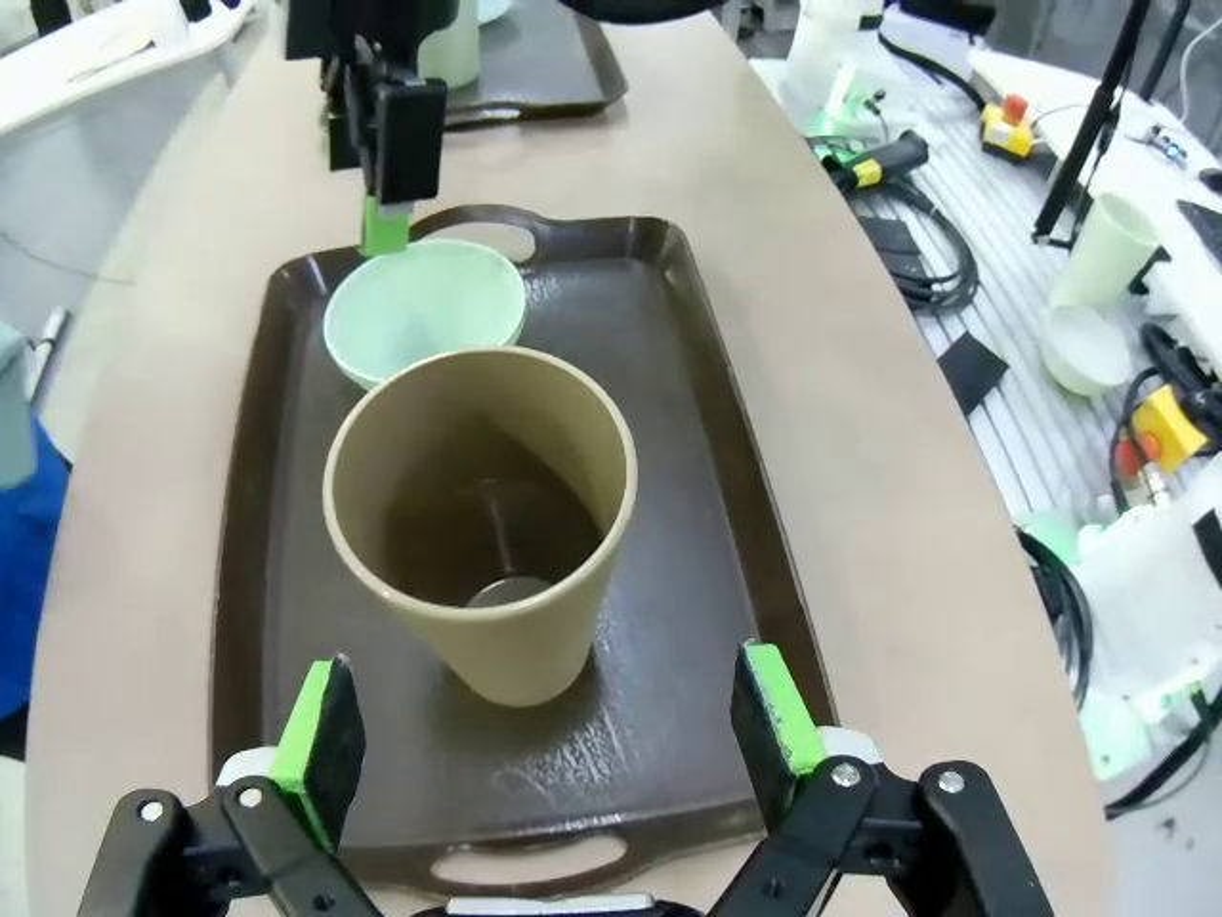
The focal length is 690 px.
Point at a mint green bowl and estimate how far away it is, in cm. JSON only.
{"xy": [434, 297], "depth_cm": 40.4}
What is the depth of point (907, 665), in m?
0.326
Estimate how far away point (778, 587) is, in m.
0.327
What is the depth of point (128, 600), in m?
0.332
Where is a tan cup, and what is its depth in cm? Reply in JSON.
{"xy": [482, 472], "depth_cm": 26.6}
